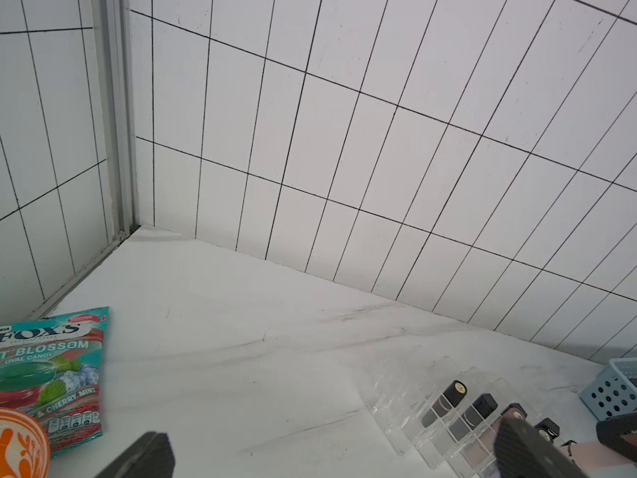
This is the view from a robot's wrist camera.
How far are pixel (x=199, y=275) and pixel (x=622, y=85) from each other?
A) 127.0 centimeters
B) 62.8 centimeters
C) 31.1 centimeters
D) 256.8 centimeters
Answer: B) 62.8 centimeters
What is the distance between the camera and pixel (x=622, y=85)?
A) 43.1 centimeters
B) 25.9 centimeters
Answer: A) 43.1 centimeters
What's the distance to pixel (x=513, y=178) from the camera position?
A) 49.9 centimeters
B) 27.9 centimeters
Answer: A) 49.9 centimeters
